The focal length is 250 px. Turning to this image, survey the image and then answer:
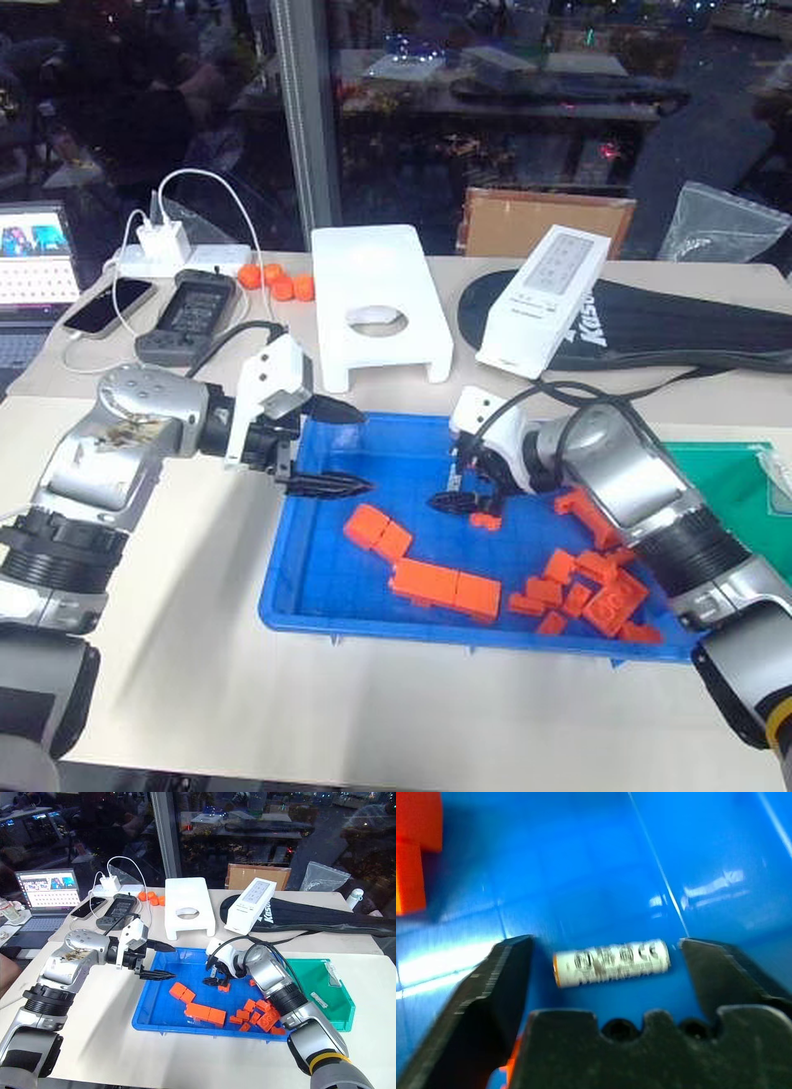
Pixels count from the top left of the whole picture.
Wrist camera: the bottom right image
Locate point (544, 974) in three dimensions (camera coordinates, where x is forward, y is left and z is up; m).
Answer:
(0.104, 0.020, -0.015)

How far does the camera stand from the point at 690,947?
9.0cm

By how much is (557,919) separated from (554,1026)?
66 millimetres

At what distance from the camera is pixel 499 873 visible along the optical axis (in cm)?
11.8

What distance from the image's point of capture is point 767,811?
0.340ft

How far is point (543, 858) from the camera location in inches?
4.71

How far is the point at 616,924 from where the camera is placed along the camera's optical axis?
0.363ft

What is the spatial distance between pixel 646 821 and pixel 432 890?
110 mm

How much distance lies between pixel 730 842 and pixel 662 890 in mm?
36

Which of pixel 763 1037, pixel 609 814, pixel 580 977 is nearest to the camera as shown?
pixel 763 1037

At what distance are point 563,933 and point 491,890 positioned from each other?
4.1 cm

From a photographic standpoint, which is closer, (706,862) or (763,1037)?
(763,1037)

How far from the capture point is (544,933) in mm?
112

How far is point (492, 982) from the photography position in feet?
0.21

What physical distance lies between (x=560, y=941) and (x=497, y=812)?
0.08 metres

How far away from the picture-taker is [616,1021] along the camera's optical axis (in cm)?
6.2

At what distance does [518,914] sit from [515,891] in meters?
0.01

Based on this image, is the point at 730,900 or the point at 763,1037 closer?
the point at 763,1037

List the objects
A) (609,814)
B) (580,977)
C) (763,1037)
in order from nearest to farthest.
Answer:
1. (763,1037)
2. (580,977)
3. (609,814)

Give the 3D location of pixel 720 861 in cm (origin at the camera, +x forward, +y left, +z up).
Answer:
(10.9, -5.9, 3.6)

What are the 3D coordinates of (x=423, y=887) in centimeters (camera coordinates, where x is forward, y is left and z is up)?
(11.0, 7.6, 2.4)

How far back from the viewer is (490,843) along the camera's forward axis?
0.12 metres

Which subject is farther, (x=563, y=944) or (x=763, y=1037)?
(x=563, y=944)
